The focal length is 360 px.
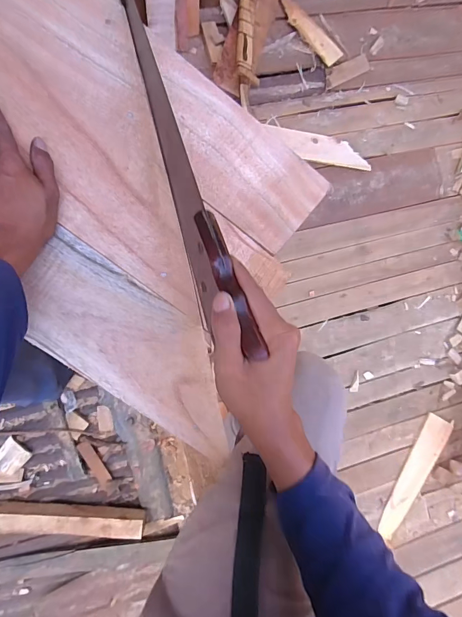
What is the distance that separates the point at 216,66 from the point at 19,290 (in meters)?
1.18

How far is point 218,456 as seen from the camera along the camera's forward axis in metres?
0.42

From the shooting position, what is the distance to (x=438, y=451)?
1.32 meters

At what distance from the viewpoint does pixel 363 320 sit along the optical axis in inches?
51.85

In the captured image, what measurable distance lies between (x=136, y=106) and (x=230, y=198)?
14.4 cm

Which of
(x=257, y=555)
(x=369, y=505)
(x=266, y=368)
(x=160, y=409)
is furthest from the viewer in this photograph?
(x=369, y=505)

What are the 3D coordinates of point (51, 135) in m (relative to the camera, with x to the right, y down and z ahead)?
(-0.189, -0.182, 0.371)

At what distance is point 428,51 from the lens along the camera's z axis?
1434 millimetres

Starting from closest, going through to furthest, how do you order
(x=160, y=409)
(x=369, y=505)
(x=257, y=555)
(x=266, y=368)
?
(x=266, y=368)
(x=257, y=555)
(x=160, y=409)
(x=369, y=505)

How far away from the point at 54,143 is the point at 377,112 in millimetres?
1354

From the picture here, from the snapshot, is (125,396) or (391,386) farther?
(391,386)

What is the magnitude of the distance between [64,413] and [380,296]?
1312 millimetres

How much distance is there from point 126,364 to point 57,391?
1.24 meters

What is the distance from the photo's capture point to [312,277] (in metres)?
1.24

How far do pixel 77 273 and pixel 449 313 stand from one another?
141.2cm

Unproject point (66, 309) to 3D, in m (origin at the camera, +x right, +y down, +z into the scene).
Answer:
(-0.175, 0.001, 0.381)

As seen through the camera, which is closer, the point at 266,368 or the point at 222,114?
the point at 266,368

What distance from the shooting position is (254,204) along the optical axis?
1.408 feet

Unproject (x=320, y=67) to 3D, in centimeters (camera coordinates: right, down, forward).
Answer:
(31.9, -86.6, 130.5)

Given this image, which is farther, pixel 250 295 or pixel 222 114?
pixel 222 114

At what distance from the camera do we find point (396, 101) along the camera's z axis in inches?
54.46

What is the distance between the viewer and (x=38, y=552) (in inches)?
60.15

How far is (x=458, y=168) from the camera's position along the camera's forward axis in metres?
1.44
